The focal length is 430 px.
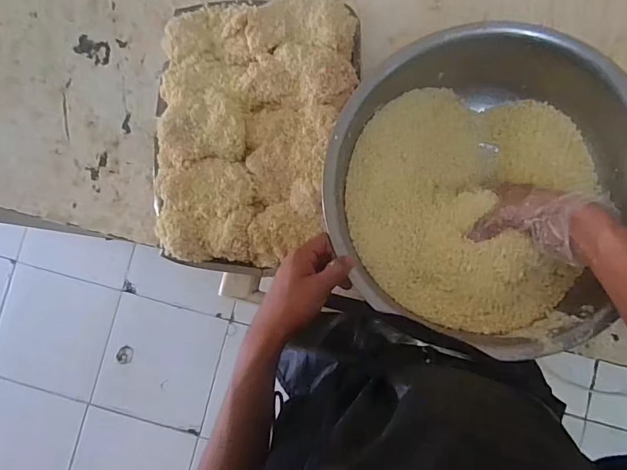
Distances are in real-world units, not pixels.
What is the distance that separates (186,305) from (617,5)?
1.424 meters

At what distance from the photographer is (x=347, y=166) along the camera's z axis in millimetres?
553

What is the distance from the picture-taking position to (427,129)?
0.572 m

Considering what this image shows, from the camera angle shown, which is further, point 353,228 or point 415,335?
point 353,228

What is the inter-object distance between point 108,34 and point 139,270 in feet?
3.402

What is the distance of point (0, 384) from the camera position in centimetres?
170.1

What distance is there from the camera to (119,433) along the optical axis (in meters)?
1.611

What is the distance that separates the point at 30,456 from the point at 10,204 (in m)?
1.644

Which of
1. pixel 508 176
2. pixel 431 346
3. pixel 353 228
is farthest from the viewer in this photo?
pixel 508 176

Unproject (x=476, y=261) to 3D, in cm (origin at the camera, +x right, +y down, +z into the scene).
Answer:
(19.6, 3.1, 50.0)

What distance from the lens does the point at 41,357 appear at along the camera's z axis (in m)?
1.707

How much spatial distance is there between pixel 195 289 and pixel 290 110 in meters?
1.086

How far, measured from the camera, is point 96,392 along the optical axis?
1568 millimetres

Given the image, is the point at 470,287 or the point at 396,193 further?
the point at 396,193

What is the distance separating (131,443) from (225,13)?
156.7cm

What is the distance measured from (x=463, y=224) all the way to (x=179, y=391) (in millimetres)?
1369

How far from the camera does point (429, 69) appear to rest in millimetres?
546

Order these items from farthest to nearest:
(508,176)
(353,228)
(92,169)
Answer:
1. (92,169)
2. (508,176)
3. (353,228)

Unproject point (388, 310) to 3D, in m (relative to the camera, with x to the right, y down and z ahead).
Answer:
(0.085, 0.084, 0.476)

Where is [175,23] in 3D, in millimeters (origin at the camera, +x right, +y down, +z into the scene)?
(-194, -301, 624)

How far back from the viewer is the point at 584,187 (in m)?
0.533

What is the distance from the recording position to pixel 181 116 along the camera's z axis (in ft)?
1.945
